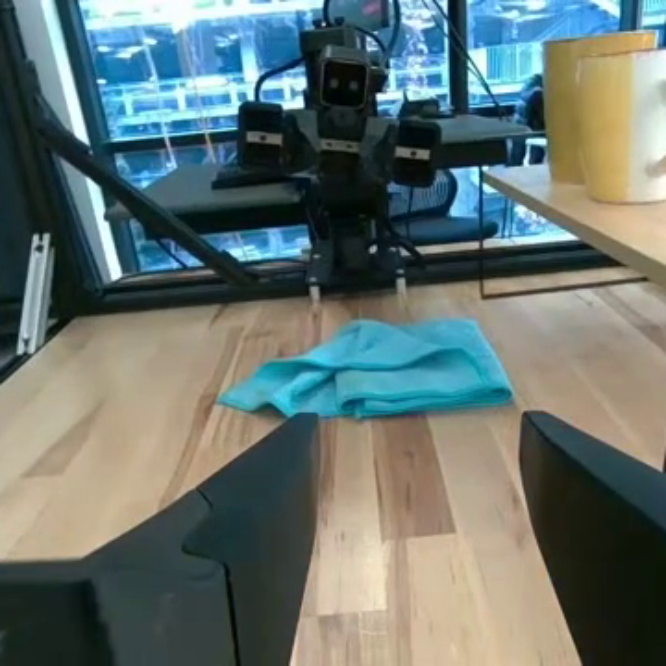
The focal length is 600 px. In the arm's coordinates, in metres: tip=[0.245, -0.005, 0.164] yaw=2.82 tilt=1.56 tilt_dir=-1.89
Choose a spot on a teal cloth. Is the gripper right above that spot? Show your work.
Teal cloth: pixel (385, 370)
Where the gripper would land: below the picture
Offset right in the picture ~ -0.009 m
Offset up in the picture ~ 0.368 m
Picture right, in the arm's axes = (cos(yaw), sin(yaw)) = (cos(2.82), sin(2.82)) = (-0.949, 0.316)
Picture up, in the arm's axes = (-sin(yaw), cos(yaw)) = (-0.316, -0.949)
Move = offset right * picture right + offset up * picture up = -0.009 * (-0.949, 0.316) + 0.368 * (-0.316, -0.949) = (-0.108, -0.352) m
Goal = tip + move = (0.245, -0.005) + (-0.108, -0.352) = (0.137, -0.357) m
Length of the move = sqrt((-0.108)**2 + (-0.352)**2) = 0.368 m
Lined up (within 0.02 m)? 0.368 >= 0.02, so no
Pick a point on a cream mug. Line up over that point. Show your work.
Cream mug: pixel (641, 86)
Where the gripper would land: below the picture
Offset right in the picture ~ 0.173 m
Offset up in the picture ~ 0.333 m
Picture right, in the arm's axes = (cos(yaw), sin(yaw)) = (cos(2.82), sin(2.82)) = (-0.949, 0.316)
Picture up, in the arm's axes = (-sin(yaw), cos(yaw)) = (-0.316, -0.949)
Move = offset right * picture right + offset up * picture up = 0.173 * (-0.949, 0.316) + 0.333 * (-0.316, -0.949) = (-0.269, -0.261) m
Goal = tip + move = (0.245, -0.005) + (-0.269, -0.261) = (-0.024, -0.266) m
Length of the move = sqrt((-0.269)**2 + (-0.261)**2) = 0.375 m
Lined up to begin with (within 0.02 m)? 0.375 >= 0.02, so no
